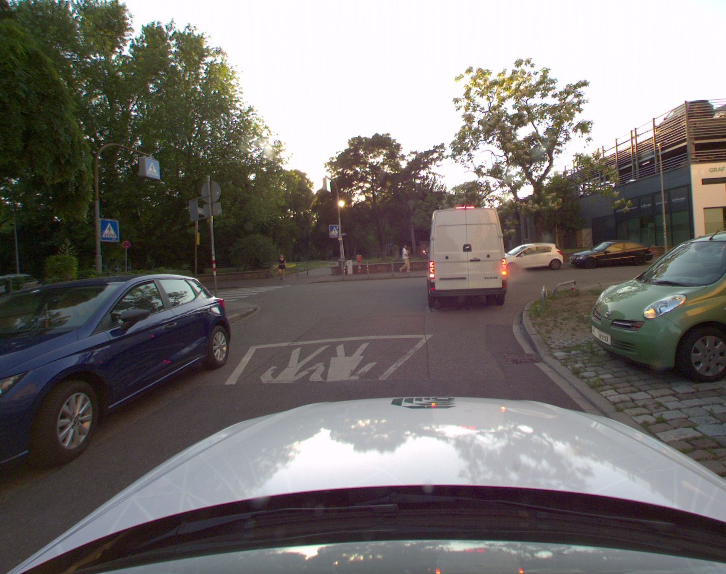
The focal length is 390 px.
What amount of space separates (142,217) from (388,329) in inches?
1093

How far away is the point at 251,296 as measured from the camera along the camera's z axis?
59.3ft

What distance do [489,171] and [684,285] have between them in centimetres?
2004

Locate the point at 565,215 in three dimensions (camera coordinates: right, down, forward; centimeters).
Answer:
(1943, -669, 3414)

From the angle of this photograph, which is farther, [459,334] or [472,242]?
[472,242]

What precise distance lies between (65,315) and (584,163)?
26.9m

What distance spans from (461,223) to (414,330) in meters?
3.14

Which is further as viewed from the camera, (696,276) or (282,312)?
(282,312)

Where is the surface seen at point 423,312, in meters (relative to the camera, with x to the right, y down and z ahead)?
(1.54, 0.61, 9.54)

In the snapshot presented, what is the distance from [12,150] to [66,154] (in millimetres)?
745

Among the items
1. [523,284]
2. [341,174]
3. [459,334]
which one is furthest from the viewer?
[341,174]

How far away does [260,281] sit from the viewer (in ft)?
88.1

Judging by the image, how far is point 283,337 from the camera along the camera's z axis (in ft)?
25.8

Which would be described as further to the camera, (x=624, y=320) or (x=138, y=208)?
(x=138, y=208)

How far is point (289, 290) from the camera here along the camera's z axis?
769 inches

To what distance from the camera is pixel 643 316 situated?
4041 mm

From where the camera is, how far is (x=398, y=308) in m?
10.4

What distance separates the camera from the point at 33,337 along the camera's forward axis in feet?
12.2

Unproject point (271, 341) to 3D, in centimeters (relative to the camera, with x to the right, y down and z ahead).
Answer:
(-165, 98, 770)

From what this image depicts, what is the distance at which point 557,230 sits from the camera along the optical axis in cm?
3277

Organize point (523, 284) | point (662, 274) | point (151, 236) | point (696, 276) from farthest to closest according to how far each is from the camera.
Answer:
1. point (151, 236)
2. point (523, 284)
3. point (662, 274)
4. point (696, 276)

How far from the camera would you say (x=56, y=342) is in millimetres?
3571

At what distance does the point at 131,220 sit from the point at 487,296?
2777 cm
